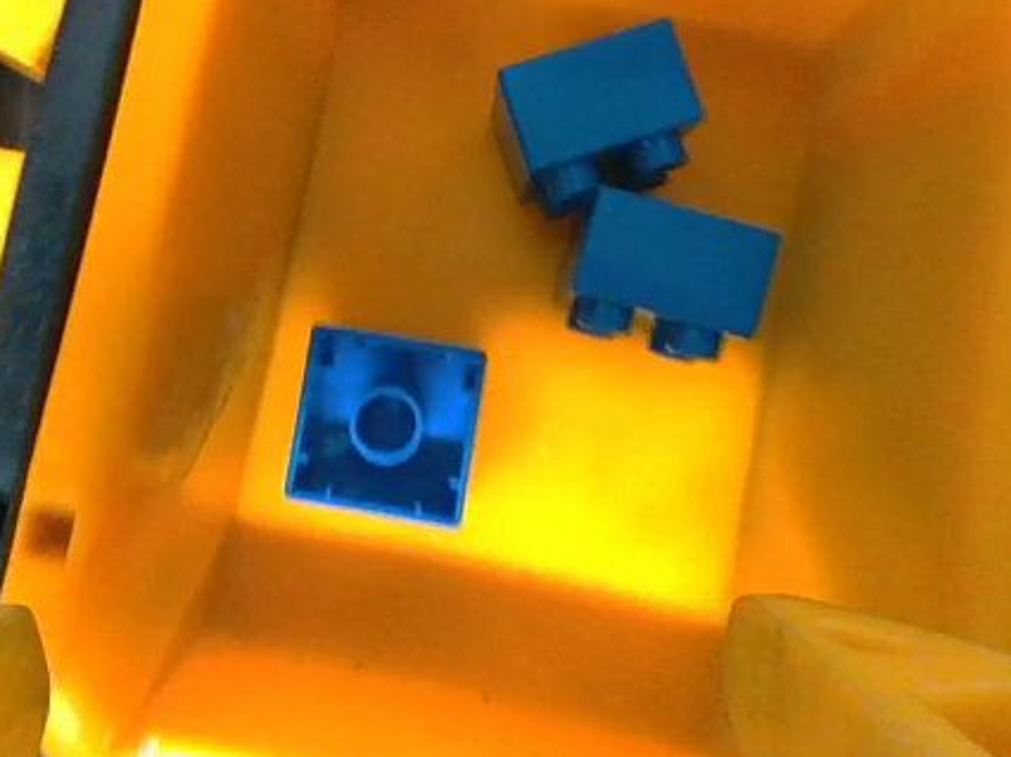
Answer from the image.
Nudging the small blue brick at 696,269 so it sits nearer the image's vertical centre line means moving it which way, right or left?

left

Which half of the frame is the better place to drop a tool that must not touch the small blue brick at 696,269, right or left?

left

